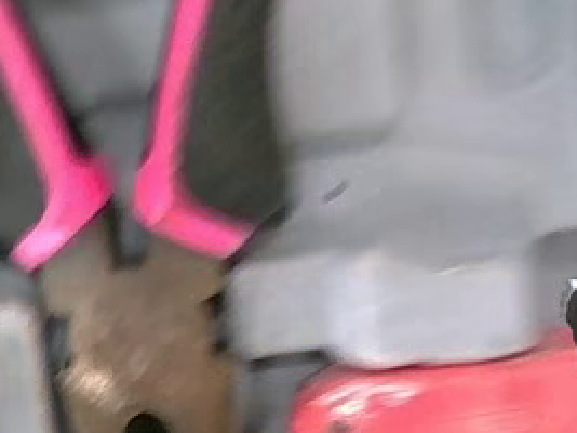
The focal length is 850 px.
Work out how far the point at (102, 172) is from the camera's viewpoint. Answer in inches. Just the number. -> 5.2
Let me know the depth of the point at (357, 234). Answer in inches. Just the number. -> 5.6
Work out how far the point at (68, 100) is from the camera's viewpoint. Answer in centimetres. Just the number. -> 13.4
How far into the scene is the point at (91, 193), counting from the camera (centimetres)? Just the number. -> 12.8
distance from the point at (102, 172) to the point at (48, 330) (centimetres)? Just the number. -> 2.7
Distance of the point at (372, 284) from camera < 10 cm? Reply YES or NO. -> NO
